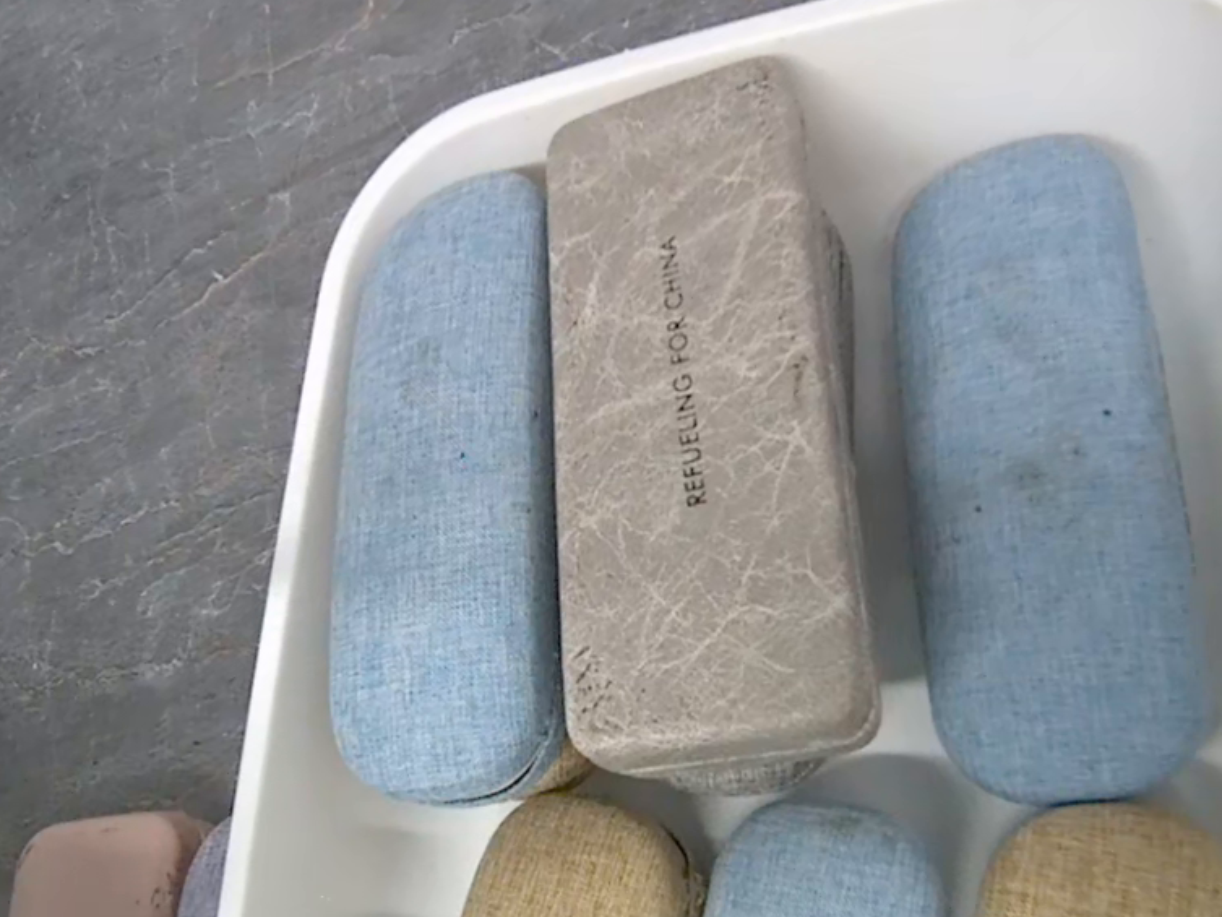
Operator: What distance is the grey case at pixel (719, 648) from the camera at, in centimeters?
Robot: approx. 23.4 cm
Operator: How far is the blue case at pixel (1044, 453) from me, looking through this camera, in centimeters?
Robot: approx. 25.4 cm
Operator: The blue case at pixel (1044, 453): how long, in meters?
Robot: approx. 0.155 m
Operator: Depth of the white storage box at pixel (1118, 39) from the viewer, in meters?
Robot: approx. 0.251 m
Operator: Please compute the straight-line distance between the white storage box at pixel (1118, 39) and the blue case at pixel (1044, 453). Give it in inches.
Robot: approx. 3.5 in
